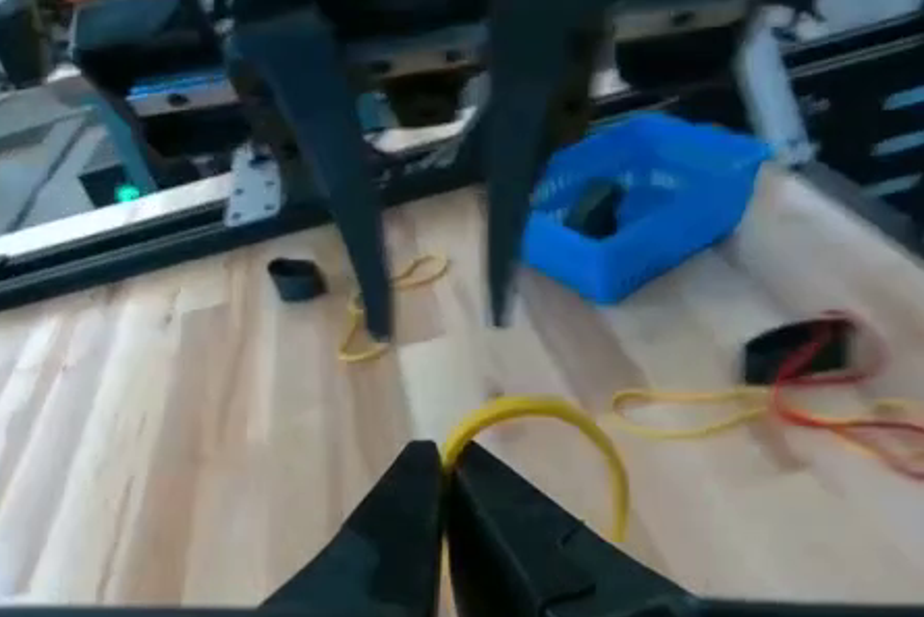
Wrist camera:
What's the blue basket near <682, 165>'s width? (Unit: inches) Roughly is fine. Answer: approx. 6 in
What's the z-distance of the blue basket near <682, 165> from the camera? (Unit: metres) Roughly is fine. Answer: approx. 0.49 m
